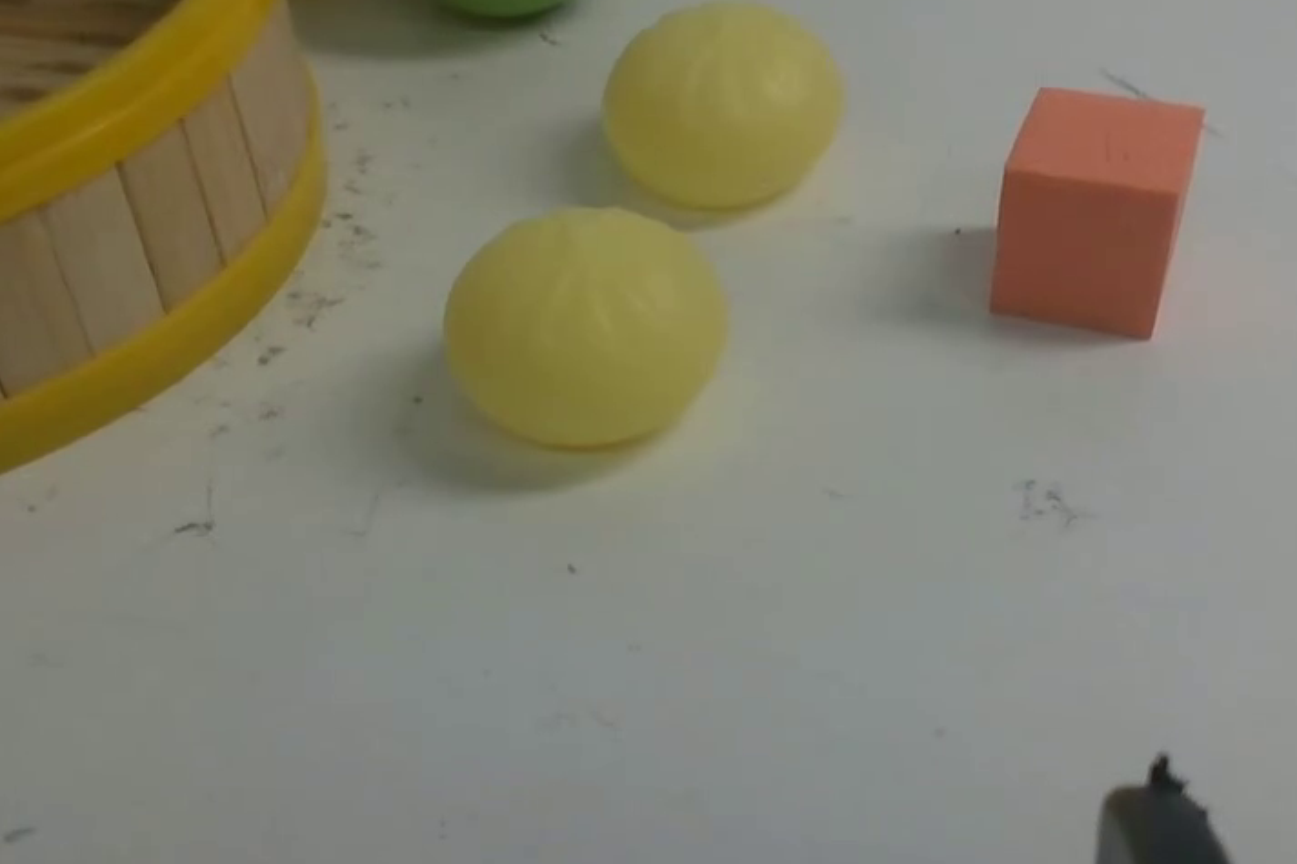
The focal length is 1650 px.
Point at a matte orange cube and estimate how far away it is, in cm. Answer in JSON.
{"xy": [1103, 155], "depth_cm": 32.8}
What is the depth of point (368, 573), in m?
0.30
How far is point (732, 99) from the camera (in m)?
0.36
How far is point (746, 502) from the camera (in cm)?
31.1
